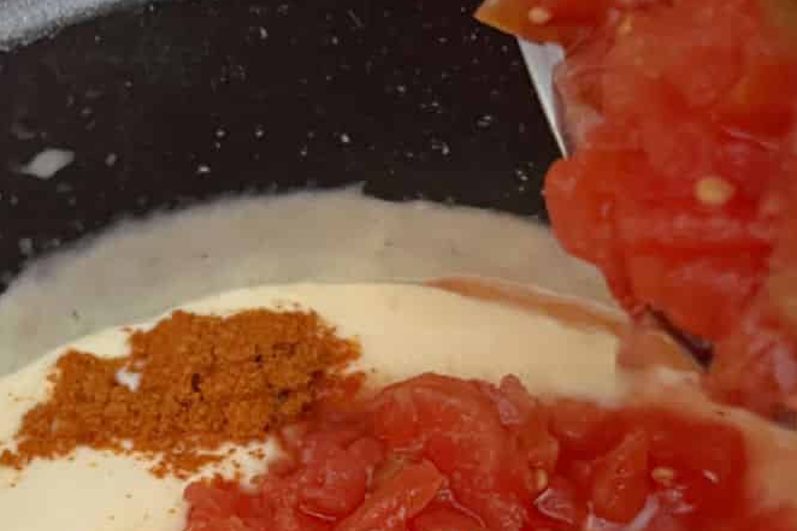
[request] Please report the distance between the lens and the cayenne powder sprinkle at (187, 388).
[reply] 340 mm
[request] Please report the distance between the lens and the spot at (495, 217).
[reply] 344 mm
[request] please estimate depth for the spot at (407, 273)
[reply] 356 mm
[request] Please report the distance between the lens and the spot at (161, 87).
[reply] 324 mm
